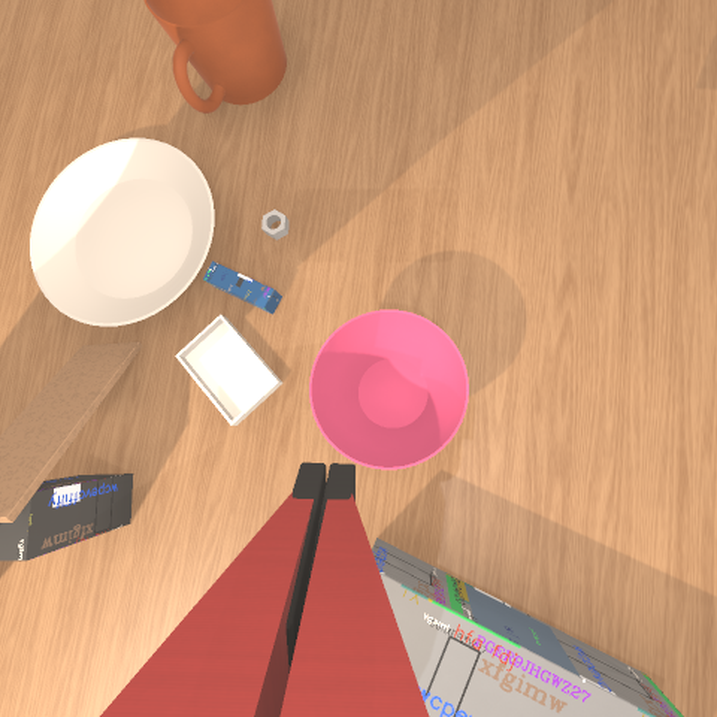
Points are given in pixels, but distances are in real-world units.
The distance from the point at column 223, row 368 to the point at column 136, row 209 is 16.4 centimetres.
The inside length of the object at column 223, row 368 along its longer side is 7.0 centimetres.
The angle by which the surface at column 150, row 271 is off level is 0 degrees.
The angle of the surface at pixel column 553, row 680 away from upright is 90 degrees.
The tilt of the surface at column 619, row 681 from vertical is 0 degrees.
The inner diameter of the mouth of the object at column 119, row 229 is 15.9 centimetres.
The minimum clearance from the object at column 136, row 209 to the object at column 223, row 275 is 0.6 centimetres.
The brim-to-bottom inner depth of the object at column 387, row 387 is 5.1 centimetres.
